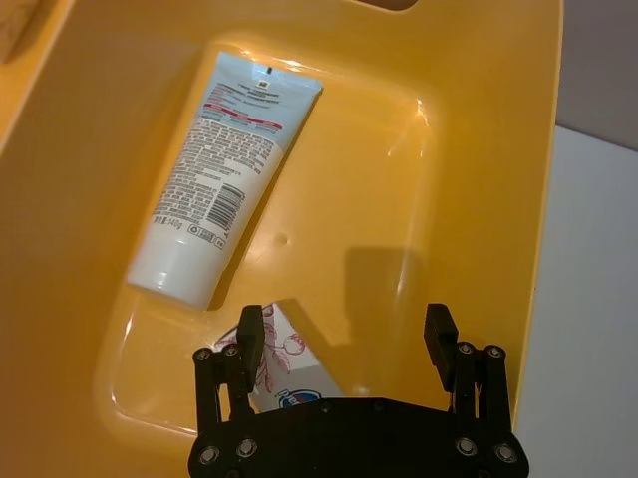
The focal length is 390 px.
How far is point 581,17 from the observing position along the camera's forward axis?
8.56 inches

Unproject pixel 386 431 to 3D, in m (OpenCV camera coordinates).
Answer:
(0.019, 0.055, 0.112)

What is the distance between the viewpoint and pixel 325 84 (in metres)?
0.282

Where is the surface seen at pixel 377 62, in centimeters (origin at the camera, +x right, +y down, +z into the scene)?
(3.9, -12.3, 27.0)

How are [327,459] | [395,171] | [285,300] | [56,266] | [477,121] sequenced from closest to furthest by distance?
[327,459] < [56,266] < [477,121] < [285,300] < [395,171]

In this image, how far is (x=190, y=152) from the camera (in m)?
0.237

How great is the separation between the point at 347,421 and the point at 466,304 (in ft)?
0.363

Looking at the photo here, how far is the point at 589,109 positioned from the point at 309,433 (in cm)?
30.0

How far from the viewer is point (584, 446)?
11.07 inches

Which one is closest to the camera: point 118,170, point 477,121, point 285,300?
point 118,170

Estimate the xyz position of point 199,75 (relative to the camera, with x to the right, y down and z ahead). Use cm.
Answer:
(-8.4, -11.5, 27.2)

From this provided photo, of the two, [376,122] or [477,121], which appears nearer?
[477,121]

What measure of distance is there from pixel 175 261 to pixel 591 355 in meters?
0.301

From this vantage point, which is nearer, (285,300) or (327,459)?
(327,459)

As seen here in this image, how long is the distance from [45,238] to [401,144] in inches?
8.82

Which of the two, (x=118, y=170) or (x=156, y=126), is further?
(x=156, y=126)

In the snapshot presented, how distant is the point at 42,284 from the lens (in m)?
0.176

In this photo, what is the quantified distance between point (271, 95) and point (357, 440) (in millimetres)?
225

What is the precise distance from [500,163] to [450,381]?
4.56 inches

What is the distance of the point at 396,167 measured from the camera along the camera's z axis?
28.3 centimetres

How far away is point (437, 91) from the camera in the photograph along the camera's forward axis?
10.88 inches

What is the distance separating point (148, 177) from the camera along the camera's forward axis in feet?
0.814

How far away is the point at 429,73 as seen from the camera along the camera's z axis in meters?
0.268
